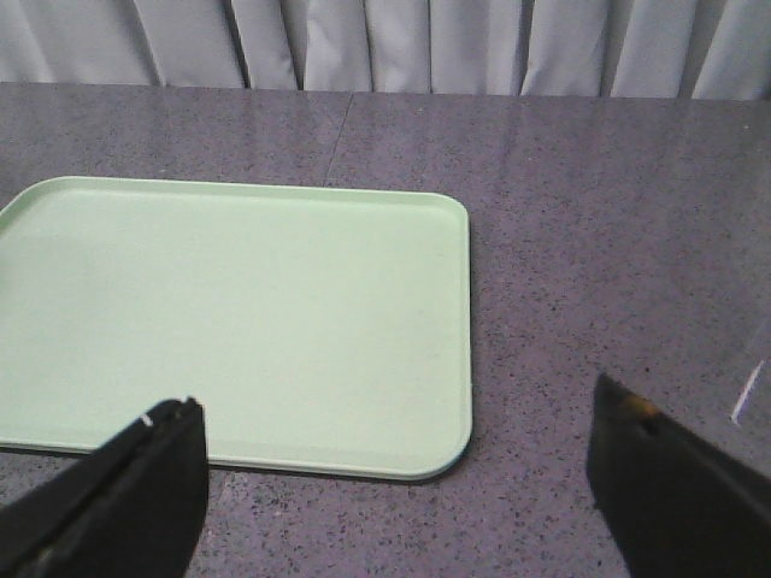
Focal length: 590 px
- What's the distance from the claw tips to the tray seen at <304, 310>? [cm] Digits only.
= 28.8
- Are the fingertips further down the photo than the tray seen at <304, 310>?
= yes
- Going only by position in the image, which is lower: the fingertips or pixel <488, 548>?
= pixel <488, 548>
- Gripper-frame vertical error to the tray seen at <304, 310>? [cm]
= 9.1 down
